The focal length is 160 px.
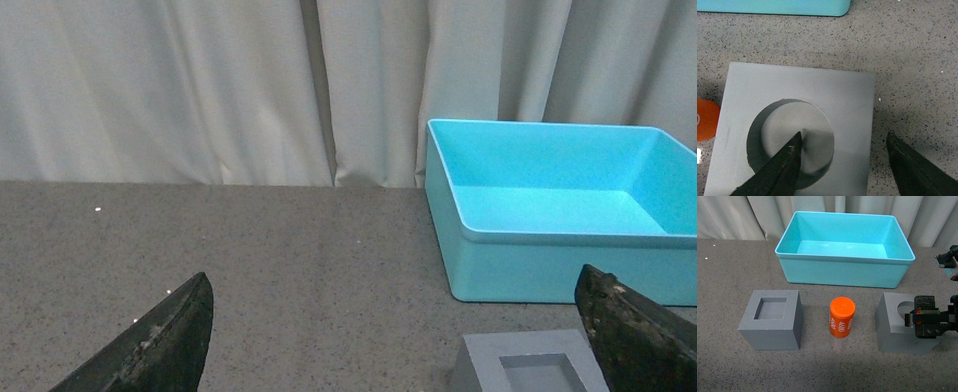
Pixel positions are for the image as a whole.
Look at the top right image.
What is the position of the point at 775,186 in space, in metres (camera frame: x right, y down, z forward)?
(-0.020, 0.033, 0.061)

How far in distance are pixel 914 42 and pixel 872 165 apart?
0.141m

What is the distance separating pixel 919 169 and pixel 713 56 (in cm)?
22.7

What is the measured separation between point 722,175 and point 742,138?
2.4 centimetres

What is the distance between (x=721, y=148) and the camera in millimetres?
95

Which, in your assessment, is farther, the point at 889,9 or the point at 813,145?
the point at 889,9

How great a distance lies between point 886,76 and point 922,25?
0.073 metres

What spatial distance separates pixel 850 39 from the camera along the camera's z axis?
0.183m

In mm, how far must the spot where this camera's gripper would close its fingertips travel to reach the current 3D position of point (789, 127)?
32

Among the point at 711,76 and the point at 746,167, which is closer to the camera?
the point at 746,167

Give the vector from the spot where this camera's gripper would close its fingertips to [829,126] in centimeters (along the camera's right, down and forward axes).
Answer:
(-0.7, -0.6, -0.2)

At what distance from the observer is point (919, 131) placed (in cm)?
16.5

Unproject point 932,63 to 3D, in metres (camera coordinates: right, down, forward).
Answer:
(0.113, -0.040, 0.173)

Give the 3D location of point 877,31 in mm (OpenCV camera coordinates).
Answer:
(56, -77, 182)

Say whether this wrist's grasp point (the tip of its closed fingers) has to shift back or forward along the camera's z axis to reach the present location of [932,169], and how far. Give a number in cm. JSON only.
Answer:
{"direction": "back", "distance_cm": 3.2}

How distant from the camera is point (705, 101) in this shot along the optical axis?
169 millimetres

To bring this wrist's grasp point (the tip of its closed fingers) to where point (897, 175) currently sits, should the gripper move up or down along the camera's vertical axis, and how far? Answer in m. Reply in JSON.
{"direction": "down", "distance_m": 0.018}

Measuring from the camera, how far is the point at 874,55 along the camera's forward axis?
17.8 cm

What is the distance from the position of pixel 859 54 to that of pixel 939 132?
116mm

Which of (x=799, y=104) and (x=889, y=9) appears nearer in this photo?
(x=799, y=104)

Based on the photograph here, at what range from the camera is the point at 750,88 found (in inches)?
3.92

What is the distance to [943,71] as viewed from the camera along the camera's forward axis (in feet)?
0.563

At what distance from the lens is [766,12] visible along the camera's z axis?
0.188 meters

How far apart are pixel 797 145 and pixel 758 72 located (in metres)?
0.051

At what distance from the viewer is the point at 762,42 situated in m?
0.188
